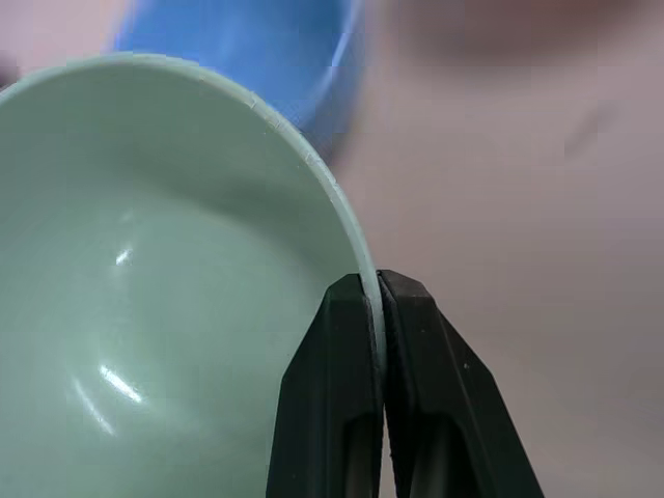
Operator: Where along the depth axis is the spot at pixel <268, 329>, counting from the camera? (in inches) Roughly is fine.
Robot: 5 in, roughly.
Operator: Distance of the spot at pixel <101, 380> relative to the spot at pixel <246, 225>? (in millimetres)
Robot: They're about 76 mm apart.
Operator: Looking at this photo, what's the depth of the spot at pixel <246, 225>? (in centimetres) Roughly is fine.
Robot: The camera is 12 cm from the spot at pixel <246, 225>.
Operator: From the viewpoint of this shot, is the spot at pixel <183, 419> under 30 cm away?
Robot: Yep
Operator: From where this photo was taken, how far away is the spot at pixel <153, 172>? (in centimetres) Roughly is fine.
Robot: I'd say 12 cm.
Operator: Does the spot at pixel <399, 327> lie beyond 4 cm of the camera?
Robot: Yep
